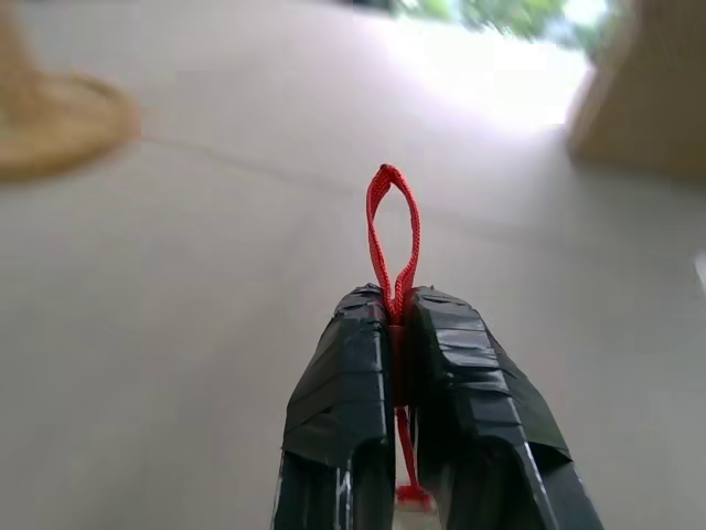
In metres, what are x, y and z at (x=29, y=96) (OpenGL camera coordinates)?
(-0.192, 0.102, -0.260)

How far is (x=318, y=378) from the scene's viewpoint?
6.6 centimetres

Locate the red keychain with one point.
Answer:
[392,237]

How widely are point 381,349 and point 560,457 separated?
0.092 ft

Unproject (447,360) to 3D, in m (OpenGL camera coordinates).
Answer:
(0.015, -0.014, -0.065)

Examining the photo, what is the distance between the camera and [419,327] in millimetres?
75

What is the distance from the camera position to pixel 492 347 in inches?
2.71

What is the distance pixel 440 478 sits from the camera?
0.211ft

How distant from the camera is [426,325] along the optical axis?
0.07 meters

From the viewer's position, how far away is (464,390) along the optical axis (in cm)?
6.0

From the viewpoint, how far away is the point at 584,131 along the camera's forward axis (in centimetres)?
31.3

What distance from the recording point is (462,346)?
0.220 feet
